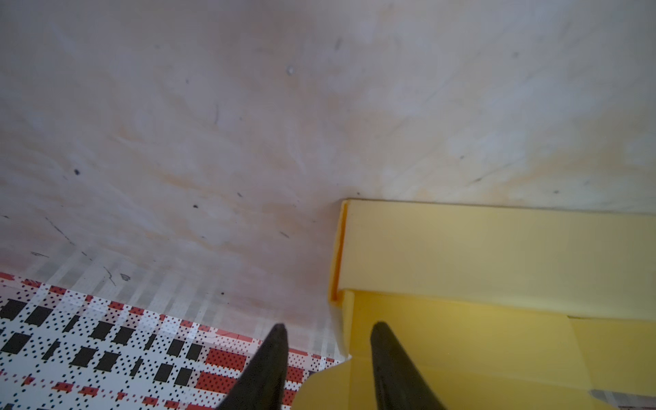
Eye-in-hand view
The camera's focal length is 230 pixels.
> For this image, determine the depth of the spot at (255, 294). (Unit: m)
Estimated at 0.22 meters.
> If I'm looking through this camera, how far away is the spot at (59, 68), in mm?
74 millimeters.
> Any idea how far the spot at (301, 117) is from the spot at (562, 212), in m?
Estimated: 0.10 meters.
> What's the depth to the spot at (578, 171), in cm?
I'd estimate 7 centimeters.
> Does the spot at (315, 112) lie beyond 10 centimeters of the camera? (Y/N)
N.
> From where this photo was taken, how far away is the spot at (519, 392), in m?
It's 0.13 meters away.
